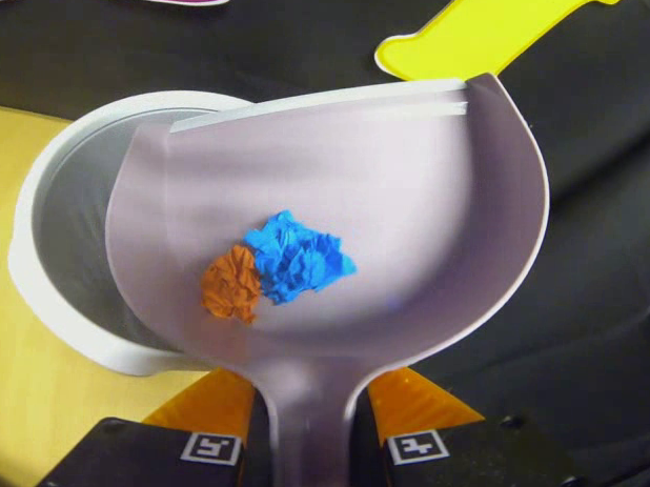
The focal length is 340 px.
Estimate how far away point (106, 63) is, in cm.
33.1
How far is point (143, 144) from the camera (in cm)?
17.8
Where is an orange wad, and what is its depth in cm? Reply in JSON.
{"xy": [230, 283], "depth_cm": 16.3}
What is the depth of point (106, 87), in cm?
36.9
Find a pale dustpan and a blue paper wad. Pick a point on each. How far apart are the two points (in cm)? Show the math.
Pale dustpan: at (386, 176), depth ~ 16.7 cm
Blue paper wad: at (293, 258), depth ~ 16.2 cm
Gap across the image ~ 6.6 cm
Depth gap = 16.7 - 16.2 = 0.5 cm
Straight-line distance = sqrt(gap across the image**2 + depth gap**2) = sqrt(6.6**2 + 0.5**2) = 6.6 cm
